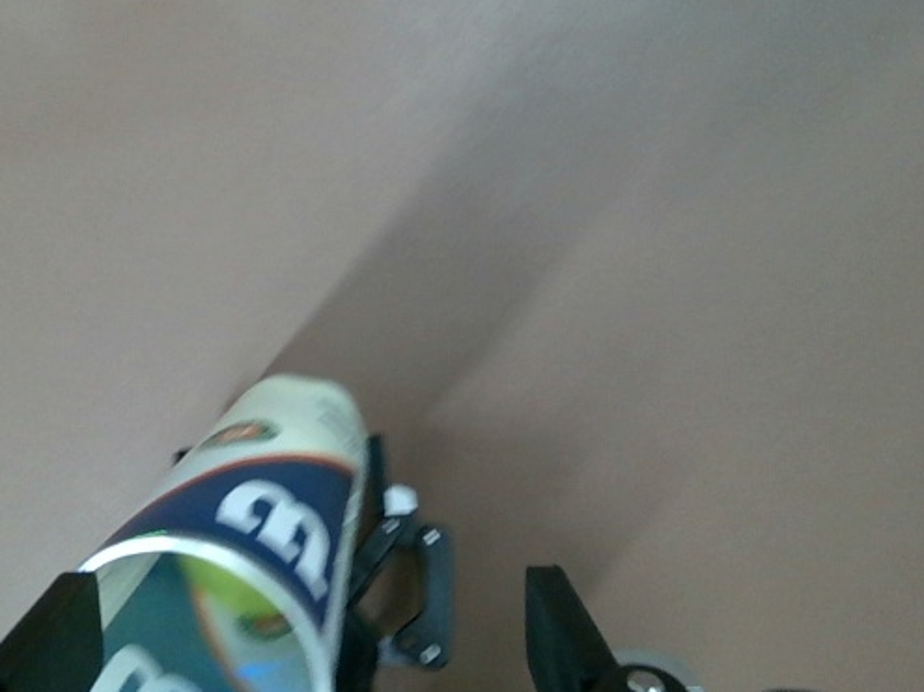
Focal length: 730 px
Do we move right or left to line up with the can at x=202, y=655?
Left.
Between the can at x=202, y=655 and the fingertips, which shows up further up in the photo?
The fingertips.
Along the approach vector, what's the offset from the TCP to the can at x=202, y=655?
0.9 cm.
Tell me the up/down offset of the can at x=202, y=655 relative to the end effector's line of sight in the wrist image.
Down 2.4 cm.
